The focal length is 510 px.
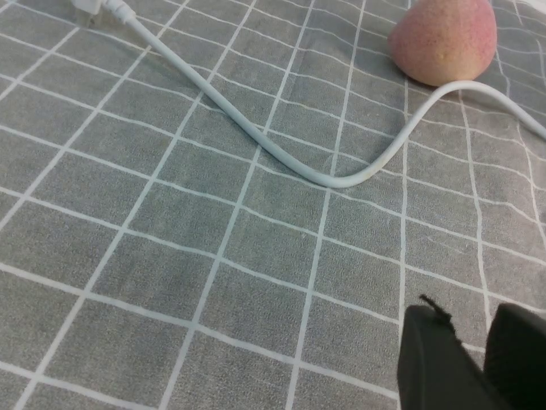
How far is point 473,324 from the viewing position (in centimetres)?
25.4

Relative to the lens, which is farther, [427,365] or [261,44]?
[261,44]

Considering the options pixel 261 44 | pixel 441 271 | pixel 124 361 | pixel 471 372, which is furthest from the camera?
pixel 261 44

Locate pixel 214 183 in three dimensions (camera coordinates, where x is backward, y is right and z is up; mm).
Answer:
(-282, -32, 12)

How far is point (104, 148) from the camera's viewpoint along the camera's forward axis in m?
0.270

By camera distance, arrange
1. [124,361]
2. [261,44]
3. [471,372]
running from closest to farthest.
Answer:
[471,372], [124,361], [261,44]

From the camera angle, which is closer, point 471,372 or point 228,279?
point 471,372

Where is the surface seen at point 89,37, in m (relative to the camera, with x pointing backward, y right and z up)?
(-0.329, -0.117, 0.107)

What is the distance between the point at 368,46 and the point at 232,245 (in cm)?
24.9

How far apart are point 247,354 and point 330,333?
1.57 inches

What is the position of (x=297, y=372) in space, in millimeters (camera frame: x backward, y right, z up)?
(-217, 10, -71)

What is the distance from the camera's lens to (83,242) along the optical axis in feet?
0.746

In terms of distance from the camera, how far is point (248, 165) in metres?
0.296

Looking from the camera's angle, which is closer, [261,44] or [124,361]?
[124,361]

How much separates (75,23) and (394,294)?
10.27 inches

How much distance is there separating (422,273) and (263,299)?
8.9cm

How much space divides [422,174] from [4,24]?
27.3cm

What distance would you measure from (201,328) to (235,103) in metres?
0.167

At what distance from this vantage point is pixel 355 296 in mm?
247

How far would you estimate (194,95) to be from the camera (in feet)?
1.056

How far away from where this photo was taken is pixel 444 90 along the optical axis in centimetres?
38.1

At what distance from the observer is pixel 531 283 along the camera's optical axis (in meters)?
0.286

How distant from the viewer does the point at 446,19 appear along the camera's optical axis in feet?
1.230
